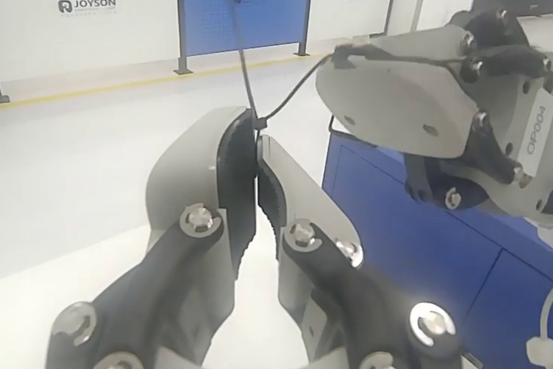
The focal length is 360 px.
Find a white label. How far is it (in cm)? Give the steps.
Position in the image: (545, 106)
Edges: (525, 172), (549, 92)
Apparent size = √((549 - 525)² + (172 - 92)²) = 84 px
Actual size ≈ 4.2 cm
Depth = focal length · actual size / apparent size = 360 · 4.2 / 84 = 18.0 cm
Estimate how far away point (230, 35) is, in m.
3.380
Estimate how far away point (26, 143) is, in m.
2.109
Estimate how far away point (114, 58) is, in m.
2.901
